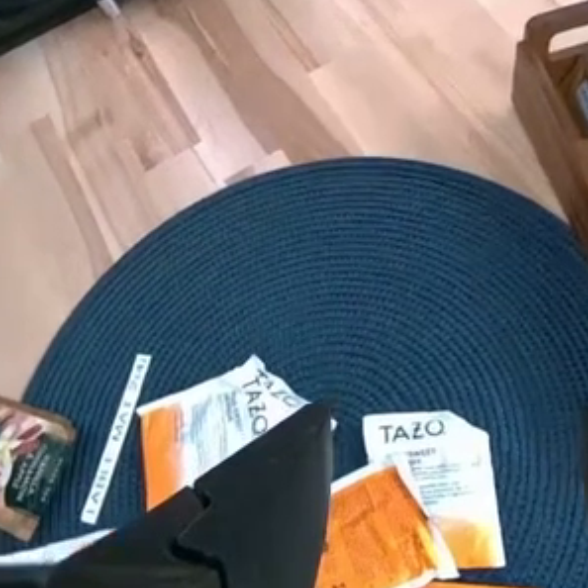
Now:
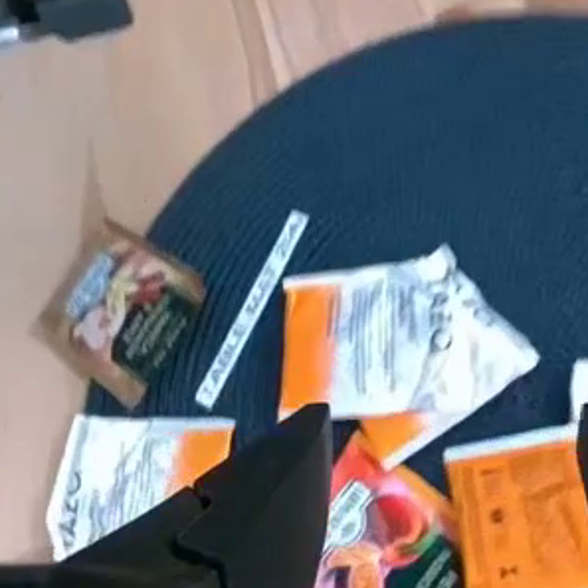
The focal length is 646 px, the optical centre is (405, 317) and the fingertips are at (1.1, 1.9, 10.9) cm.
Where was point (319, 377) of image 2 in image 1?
[174, 477]
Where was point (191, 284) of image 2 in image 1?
[63, 429]
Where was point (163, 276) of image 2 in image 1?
[39, 428]
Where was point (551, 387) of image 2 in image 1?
[350, 440]
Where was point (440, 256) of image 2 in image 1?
[251, 363]
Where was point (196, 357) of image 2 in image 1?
[76, 486]
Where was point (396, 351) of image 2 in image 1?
[228, 442]
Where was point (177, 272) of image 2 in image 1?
[51, 422]
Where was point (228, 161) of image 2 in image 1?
[79, 328]
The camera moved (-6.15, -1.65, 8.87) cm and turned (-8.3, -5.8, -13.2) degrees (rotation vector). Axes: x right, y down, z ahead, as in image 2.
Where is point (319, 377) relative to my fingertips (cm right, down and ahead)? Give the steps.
In image 1: (174, 477)
Lens distortion: small
Without the rotation = (174, 477) rotated by (8.3, 5.8, 13.2) degrees = (230, 331)
Shift in x = 230 − 319 = -89 px
Pixels from centre = 230 − 405 = -175 px
Depth = (focal length × move right − pixels from centre × move ahead) ÷ shift = (646 × (-6.15) − (-175) × 8.87) ÷ (-89) = (-3972.9 − (-1552.25)) ÷ (-89) = -2420.65 ÷ (-89) = 27.2 cm
Right of the camera = (x − centre x) × depth ÷ focal length = (319 − 405) × 27.2 ÷ 646 = -3.6 cm
Down from the camera = (y − centre y) × depth ÷ focal length = (377 − 317) × 27.2 ÷ 646 = 2.5 cm
From the fingertips = (right, down, depth) − fingertips = (-3.6, 2.5, 27.2) − (1.1, 1.9, 10.9) = (-4.7, 0.6, 16.3) cm
Between the fingers? no
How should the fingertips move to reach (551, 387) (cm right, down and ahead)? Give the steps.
In image 1: (350, 440)
Lens distortion: small
Without the rotation = (350, 440) rotated by (8.3, 5.8, 13.2) degrees = (400, 337)
Shift in x = 400 − 551 = -151 px
Pixels from centre = 400 − 405 = -5 px
Depth = (focal length × move right − pixels from centre × move ahead) ÷ shift = (646 × (-6.15) − (-5) × 8.87) ÷ (-151) = (-3972.9 − (-44.35)) ÷ (-151) = -3928.55 ÷ (-151) = 26.0 cm
Right of the camera = (x − centre x) × depth ÷ focal length = (551 − 405) × 26.0 ÷ 646 = 5.9 cm
Down from the camera = (y − centre y) × depth ÷ focal length = (387 − 317) × 26.0 ÷ 646 = 2.8 cm
From the fingertips = (right, down, depth) − fingertips = (5.9, 2.8, 26.0) − (1.1, 1.9, 10.9) = (4.8, 0.9, 15.1) cm
Between the fingers? no
